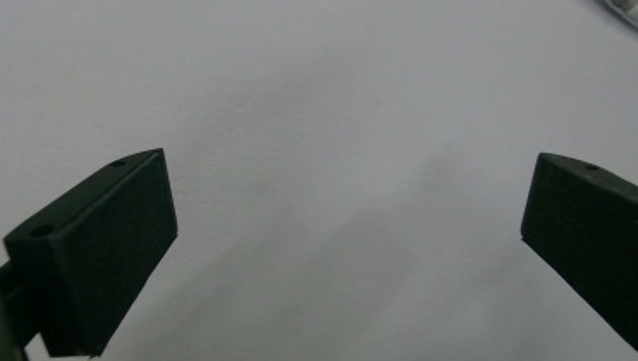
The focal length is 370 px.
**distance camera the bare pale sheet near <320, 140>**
148 millimeters

